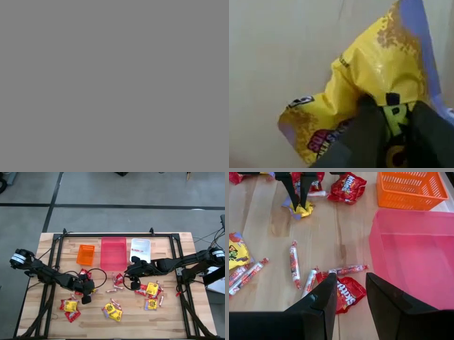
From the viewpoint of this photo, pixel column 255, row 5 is 3.9 in away.
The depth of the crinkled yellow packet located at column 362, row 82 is 3.4 in.
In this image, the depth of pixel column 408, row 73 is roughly 3.4 in.
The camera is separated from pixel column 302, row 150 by 3.7 in.
